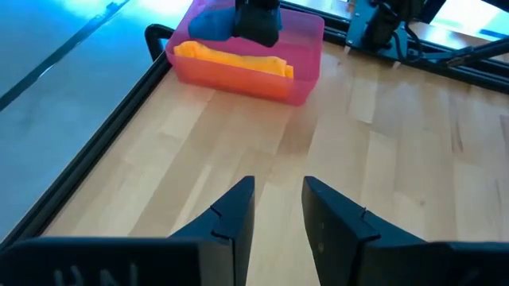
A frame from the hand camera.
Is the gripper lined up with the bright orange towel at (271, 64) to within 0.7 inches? no
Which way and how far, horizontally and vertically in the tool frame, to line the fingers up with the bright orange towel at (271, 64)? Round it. right: 0.01 meters, up: 0.04 meters
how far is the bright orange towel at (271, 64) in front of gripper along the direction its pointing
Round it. 0.36 meters
